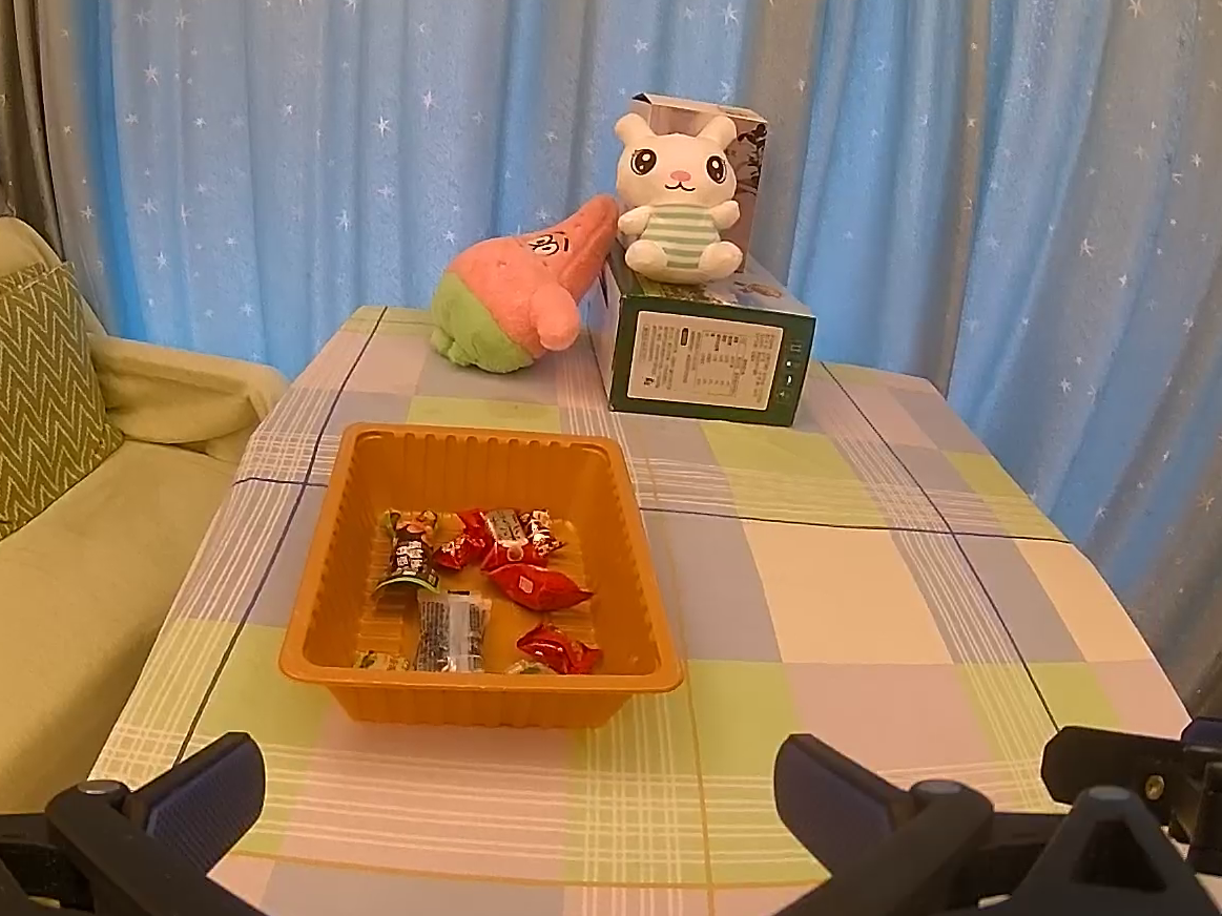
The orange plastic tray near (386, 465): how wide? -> 8.4 inches wide.
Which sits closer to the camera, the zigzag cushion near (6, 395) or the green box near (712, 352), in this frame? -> Closer: the green box
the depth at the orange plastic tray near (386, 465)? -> That's 23.9 inches.
